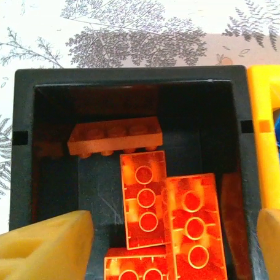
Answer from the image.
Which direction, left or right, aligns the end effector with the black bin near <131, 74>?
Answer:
left
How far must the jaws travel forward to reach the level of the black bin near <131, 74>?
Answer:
~5.4 centimetres
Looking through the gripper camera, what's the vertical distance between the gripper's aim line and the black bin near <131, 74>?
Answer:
up: 4.5 centimetres
